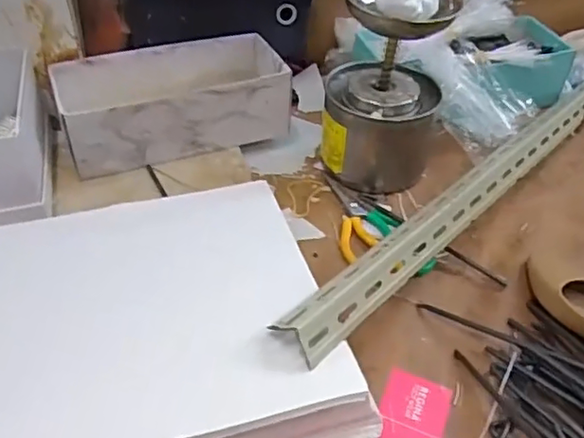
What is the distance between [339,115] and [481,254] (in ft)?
0.750

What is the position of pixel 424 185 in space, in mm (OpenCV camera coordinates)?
(174, -44, 780)

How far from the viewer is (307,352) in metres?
0.445

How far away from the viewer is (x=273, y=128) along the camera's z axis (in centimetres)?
77.2

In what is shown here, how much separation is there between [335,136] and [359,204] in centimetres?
9.0

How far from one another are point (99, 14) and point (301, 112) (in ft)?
1.022

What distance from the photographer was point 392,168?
2.402 ft

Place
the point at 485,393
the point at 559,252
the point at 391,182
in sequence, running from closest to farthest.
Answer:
the point at 485,393, the point at 559,252, the point at 391,182

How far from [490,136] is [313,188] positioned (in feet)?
0.838

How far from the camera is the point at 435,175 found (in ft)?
2.559

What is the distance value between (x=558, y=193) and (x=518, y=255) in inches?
5.43

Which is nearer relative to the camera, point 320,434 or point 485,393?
point 320,434

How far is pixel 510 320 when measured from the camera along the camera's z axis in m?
0.598

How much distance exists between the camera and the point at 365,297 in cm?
49.5

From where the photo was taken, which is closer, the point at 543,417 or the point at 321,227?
the point at 543,417

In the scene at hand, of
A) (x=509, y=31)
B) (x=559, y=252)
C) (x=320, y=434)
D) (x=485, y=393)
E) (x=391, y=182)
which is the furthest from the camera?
(x=509, y=31)

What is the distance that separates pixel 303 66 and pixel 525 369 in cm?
56.5

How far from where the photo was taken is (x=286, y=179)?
752 millimetres

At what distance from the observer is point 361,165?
2.392ft

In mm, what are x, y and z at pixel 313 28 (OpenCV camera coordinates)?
(32, -285, 890)

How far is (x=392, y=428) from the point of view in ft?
1.613

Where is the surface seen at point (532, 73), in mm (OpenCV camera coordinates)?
(323, -195, 797)

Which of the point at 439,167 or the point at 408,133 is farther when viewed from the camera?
the point at 439,167
